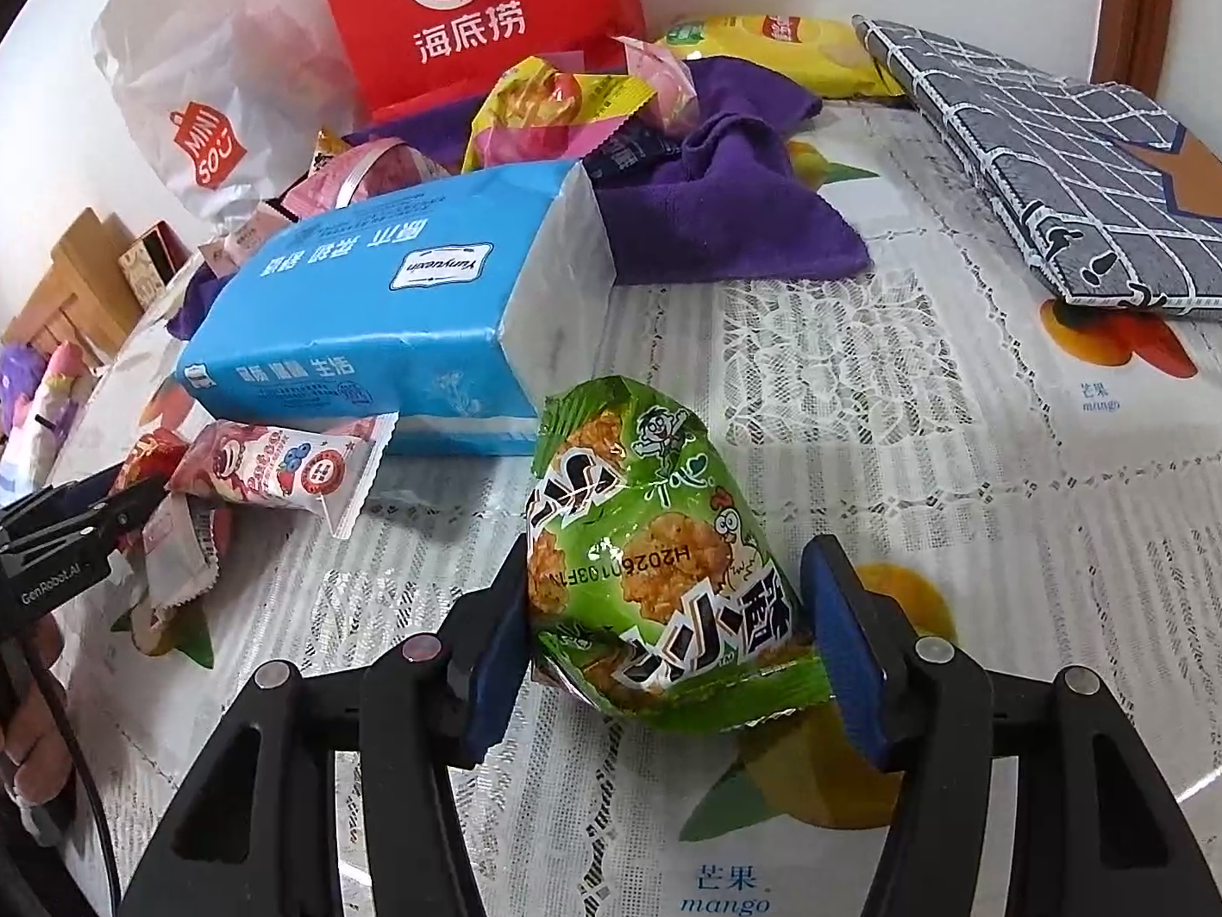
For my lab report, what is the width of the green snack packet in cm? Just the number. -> 4.6
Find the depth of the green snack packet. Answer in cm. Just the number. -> 9.0
